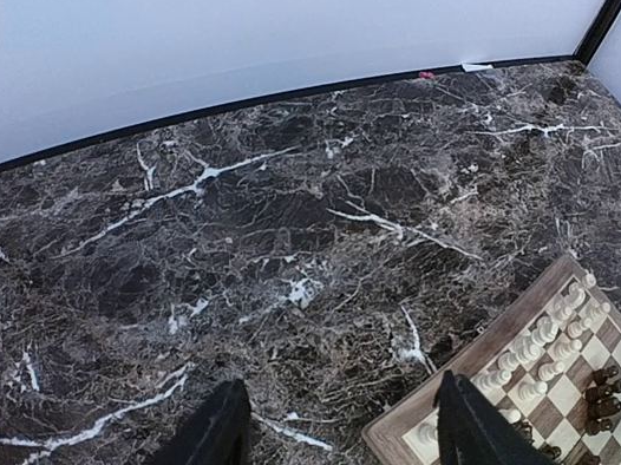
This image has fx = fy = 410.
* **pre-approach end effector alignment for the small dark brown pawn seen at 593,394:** right: 24 centimeters / down: 21 centimeters
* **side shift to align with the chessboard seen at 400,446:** right: 5 centimeters
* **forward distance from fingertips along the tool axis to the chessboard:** 10 centimeters
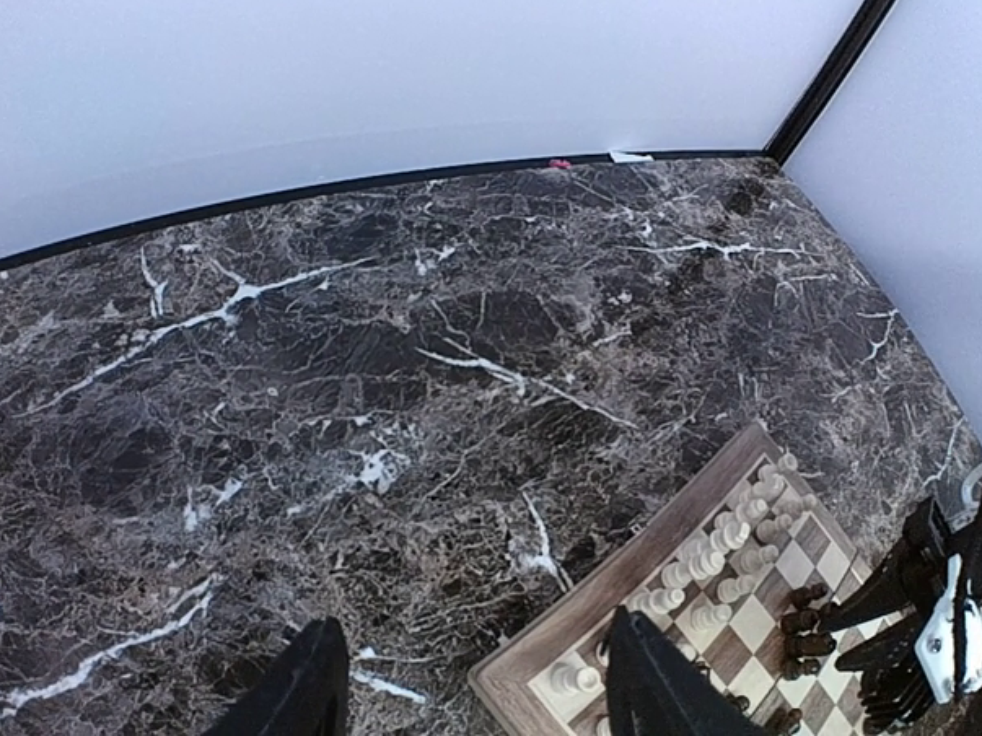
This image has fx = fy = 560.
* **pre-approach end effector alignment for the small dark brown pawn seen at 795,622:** right: 22 centimeters / down: 20 centimeters
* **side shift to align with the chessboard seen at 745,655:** right: 18 centimeters
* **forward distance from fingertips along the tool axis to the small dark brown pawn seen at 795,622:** 14 centimeters
